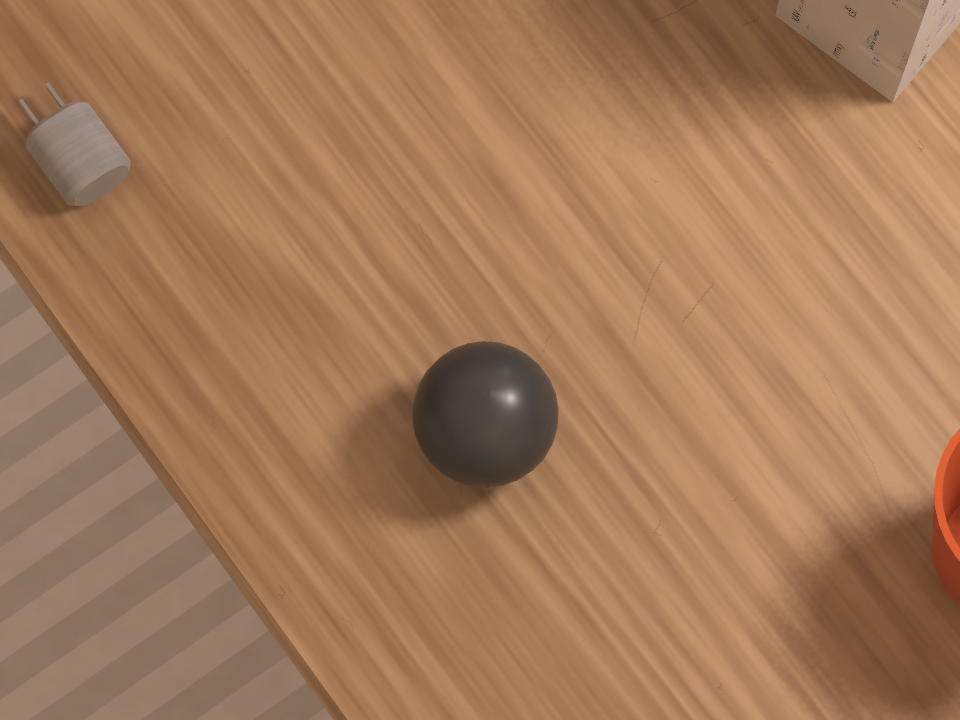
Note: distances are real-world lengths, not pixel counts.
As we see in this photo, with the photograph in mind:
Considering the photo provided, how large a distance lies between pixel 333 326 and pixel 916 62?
259 millimetres

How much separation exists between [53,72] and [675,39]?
257 mm

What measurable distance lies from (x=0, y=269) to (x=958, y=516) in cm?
111.2

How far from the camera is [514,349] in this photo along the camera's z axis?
1151 mm

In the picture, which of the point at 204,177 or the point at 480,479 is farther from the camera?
the point at 204,177

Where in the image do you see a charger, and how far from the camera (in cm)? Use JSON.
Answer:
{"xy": [76, 151], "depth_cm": 119.5}

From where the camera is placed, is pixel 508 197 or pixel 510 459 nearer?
pixel 510 459

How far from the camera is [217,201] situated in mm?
1214

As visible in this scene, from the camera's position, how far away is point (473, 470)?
1138 millimetres

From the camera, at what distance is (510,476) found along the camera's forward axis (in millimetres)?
1145

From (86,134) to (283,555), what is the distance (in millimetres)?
188

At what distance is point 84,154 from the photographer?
47.02 inches

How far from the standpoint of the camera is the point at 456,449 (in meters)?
1.13

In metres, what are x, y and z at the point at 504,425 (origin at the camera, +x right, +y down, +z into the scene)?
(0.009, 0.025, 1.130)

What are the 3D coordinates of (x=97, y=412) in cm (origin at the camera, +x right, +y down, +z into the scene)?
(-27.0, 3.7, 210.7)

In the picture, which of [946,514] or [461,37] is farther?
[461,37]

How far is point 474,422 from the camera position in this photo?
1129mm

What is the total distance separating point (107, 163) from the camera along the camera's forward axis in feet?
3.92
